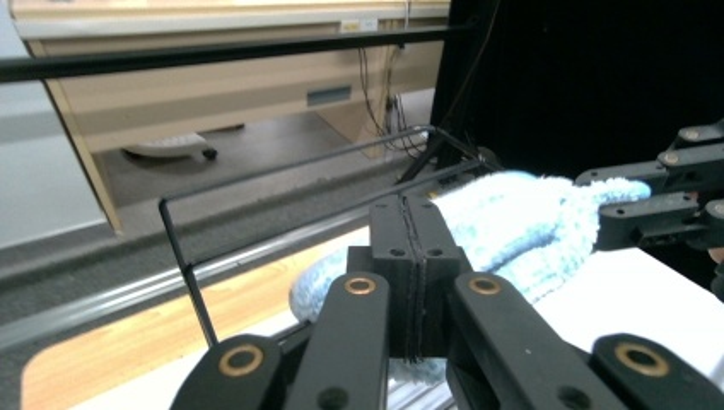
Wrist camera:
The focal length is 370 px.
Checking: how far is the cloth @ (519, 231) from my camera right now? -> 14.3 cm.
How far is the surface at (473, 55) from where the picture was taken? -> 136.6 cm.
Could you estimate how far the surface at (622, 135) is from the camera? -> 116.7 cm.
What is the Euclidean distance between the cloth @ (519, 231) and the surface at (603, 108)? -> 131.8 cm.
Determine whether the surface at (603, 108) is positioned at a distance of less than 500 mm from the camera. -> No.
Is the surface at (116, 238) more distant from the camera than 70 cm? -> Yes.
